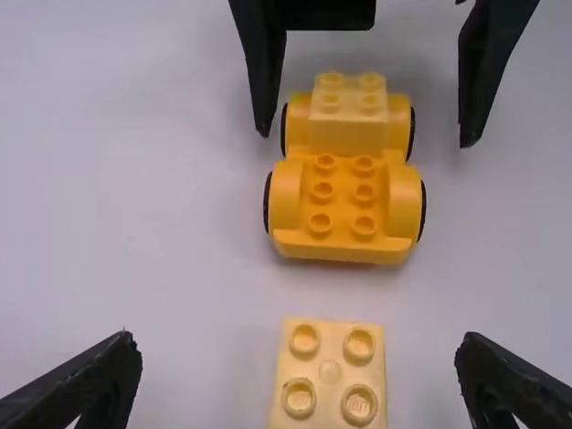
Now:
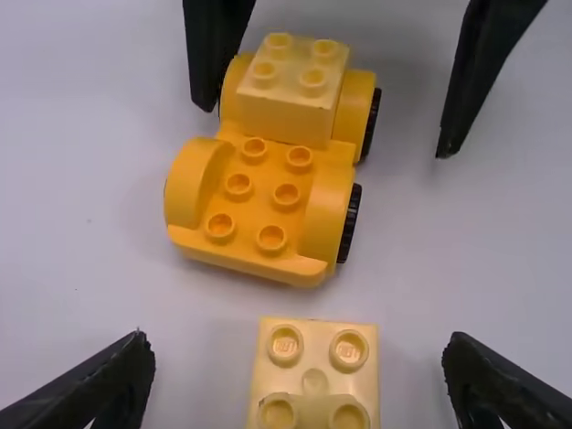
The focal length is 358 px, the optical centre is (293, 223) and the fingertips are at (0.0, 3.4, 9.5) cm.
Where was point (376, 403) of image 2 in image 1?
[383, 391]
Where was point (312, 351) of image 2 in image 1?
[328, 345]
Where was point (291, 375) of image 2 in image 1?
[310, 365]
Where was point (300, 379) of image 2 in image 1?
[317, 368]
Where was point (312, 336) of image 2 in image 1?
[328, 332]
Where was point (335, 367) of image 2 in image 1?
[348, 359]
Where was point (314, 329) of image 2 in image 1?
[329, 327]
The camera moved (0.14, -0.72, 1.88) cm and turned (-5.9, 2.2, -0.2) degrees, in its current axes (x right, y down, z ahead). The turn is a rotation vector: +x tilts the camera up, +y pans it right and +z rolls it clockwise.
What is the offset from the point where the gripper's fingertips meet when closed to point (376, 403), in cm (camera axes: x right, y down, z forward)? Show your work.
Same point in image 1: (383, 391)
Lens distortion: small
With the camera's turn undone = (383, 391) rotated by (5.9, -2.2, 0.2) degrees = (365, 347)
Disparity in y = 347 - 403 = -56 px
Pixels from centre = 347 - 223 = 124 px
Depth = (focal length * move down - pixels from centre * move ahead) / disparity = (358 * (-0.72) - 124 * 1.88) / (-56) = (-257.76 - 233.12) / (-56) = -490.88 / (-56) = 8.8 cm
Right of the camera = (x - centre x) * depth / focal length = (376 - 293) * 8.8 / 358 = 2.0 cm
Down from the camera = (y - centre y) * depth / focal length = (403 - 223) * 8.8 / 358 = 4.4 cm
Offset = (right, down, depth) - fingertips = (2.0, 4.4, 8.8) - (0.0, 3.4, 9.5) = (2.0, 1.0, -0.7) cm
Between the fingers? maybe
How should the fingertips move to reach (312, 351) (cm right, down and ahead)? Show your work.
Same point in image 1: (328, 345)
Lens distortion: small
With the camera's turn undone = (328, 345) rotated by (5.9, -2.2, 0.2) degrees = (313, 305)
Disparity in y = 305 - 351 = -46 px
Pixels from centre = 305 - 223 = 82 px
Depth = (focal length * move down - pixels from centre * move ahead) / disparity = (358 * (-0.72) - 82 * 1.88) / (-46) = (-257.76 - 154.16) / (-46) = -411.92 / (-46) = 9.0 cm
Right of the camera = (x - centre x) * depth / focal length = (312 - 293) * 9.0 / 358 = 0.5 cm
Down from the camera = (y - centre y) * depth / focal length = (351 - 223) * 9.0 / 358 = 3.2 cm
Offset = (right, down, depth) - fingertips = (0.5, 3.2, 9.0) - (0.0, 3.4, 9.5) = (0.5, -0.2, -0.5) cm
Between the fingers? yes
